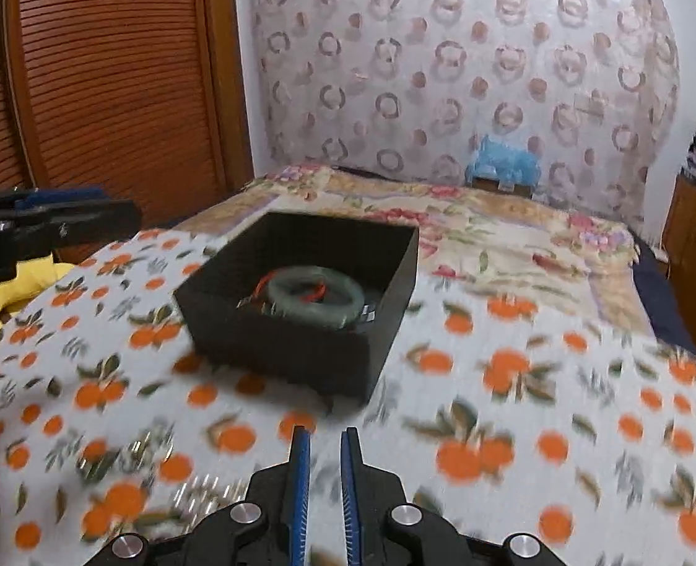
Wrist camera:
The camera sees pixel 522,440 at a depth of 18.7cm.
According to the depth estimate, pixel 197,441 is 19.2cm from the camera.
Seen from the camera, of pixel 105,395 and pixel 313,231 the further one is pixel 313,231.
